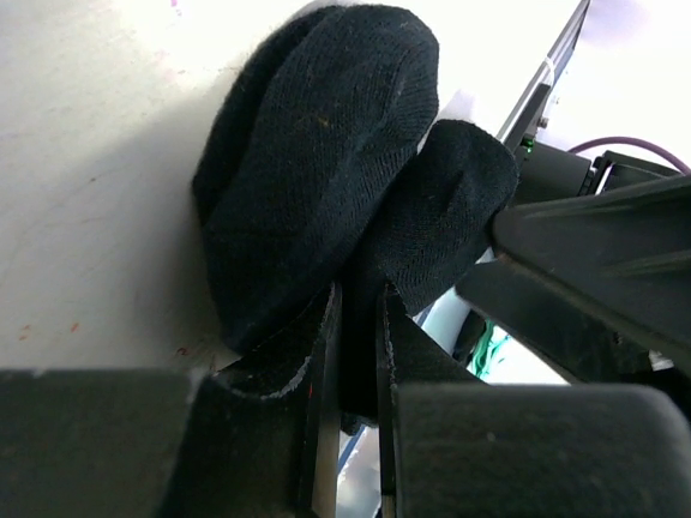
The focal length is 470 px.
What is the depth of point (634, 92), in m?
0.60
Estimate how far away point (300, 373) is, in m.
0.08
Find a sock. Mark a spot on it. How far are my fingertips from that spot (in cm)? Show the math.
Where the fingertips would meet: at (363, 289), depth ≈ 14.9 cm
Sock: at (292, 191), depth ≈ 9.0 cm
Forward = object depth − fingertip depth = 9.0 − 14.9 = -5.9 cm
Right of the fingertips ≈ -1.1 cm
Down from the fingertips ≈ -2.6 cm
Straight-line distance = √(forward² + right² + down²) = √((-5.9)² + (-1.1)² + (-2.6)²) = 6.5 cm
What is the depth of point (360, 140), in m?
0.10
